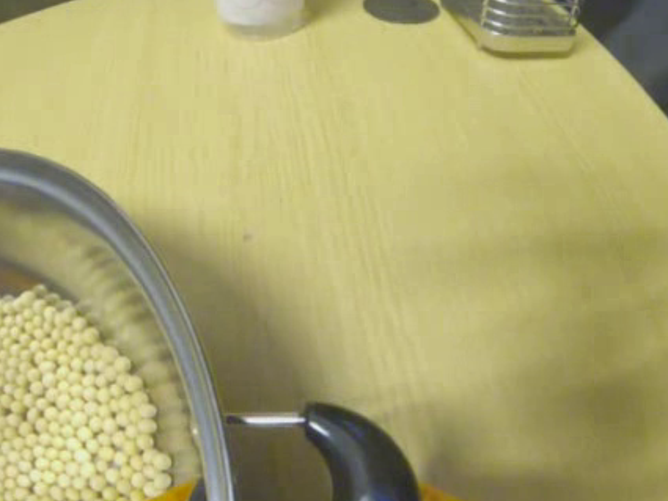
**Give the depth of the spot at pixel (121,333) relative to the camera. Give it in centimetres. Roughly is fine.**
19 centimetres

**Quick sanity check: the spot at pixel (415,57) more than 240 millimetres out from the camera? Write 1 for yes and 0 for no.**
1

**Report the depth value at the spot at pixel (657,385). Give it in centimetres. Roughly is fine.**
19 centimetres

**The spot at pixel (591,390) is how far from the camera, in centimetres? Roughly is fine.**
19 centimetres

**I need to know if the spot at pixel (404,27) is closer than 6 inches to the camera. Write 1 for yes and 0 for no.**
0

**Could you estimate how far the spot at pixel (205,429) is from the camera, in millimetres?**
109 millimetres

